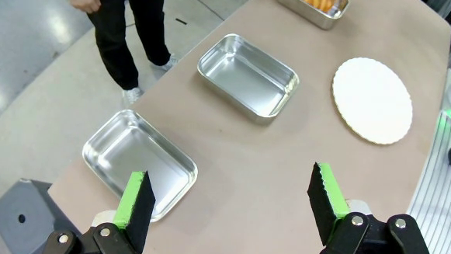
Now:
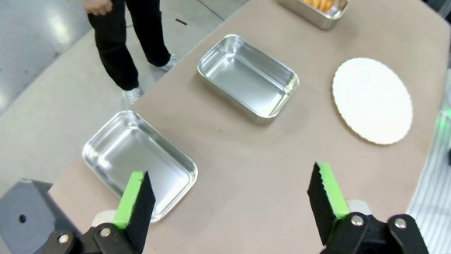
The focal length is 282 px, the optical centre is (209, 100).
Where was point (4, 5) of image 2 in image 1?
[3, 4]
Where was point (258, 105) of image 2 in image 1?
[259, 105]
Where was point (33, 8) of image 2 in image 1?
[33, 8]
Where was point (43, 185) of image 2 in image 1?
[43, 185]
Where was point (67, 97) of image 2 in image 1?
[66, 97]
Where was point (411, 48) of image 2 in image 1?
[412, 48]
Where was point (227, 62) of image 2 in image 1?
[227, 62]
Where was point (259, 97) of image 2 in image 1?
[259, 97]
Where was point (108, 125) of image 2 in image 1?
[108, 124]
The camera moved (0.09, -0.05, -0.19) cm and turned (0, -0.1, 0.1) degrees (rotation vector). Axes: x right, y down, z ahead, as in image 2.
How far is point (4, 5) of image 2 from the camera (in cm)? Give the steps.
Same point in image 1: (3, 4)
Lens distortion: too large to triangulate
Depth by eye ≈ 201.3 cm
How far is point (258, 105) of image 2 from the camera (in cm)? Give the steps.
Same point in image 1: (259, 105)
Lens distortion: small
With the camera's turn undone = (259, 105) rotated by (0, 0.1, -0.1) degrees = (260, 105)
Shift in x = 260 - 258 = 2 px, too small to triangulate
Depth by eye ≈ 56.9 cm
